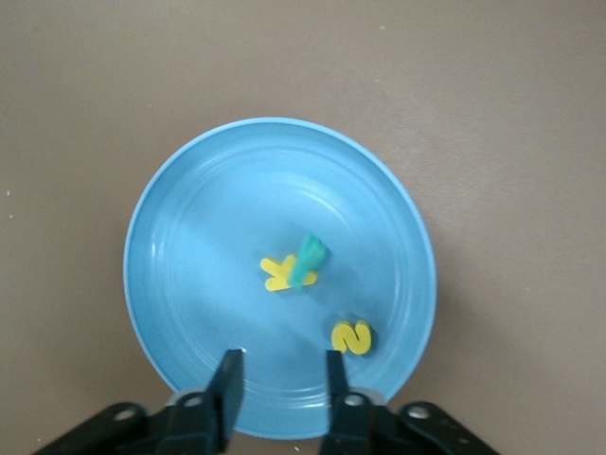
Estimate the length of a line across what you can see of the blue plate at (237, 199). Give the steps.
True span ~ 19.4 cm
Edge pixels: (142, 347), (413, 204)
Apparent span = sqrt((413 - 142)**2 + (347 - 204)**2) = 306 px
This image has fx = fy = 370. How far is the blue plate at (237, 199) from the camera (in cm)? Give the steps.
Depth = focal length * true span / apparent span = 370 * 19.4 / 306 = 23.5 cm
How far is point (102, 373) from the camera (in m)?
0.281
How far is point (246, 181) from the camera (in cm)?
23.1
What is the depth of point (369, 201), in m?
0.215
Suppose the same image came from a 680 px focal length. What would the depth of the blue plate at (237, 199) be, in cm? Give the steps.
Depth = focal length * true span / apparent span = 680 * 19.4 / 306 = 43.1 cm
